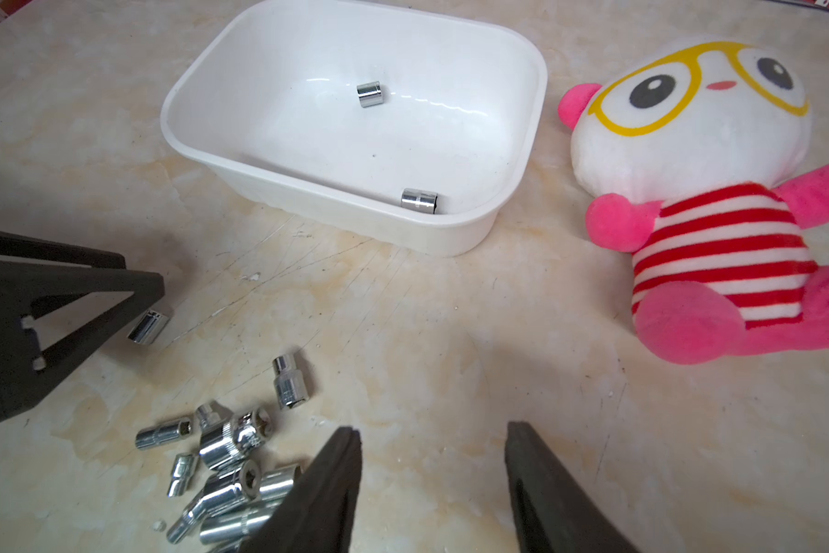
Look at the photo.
Question: Where along the depth axis is the pink plush doll, counting from the camera?
Answer: Around 16.6 cm.

Question: What lateral correction lines the TCP up with the pink plush doll?
Answer: 13.9 cm to the right.

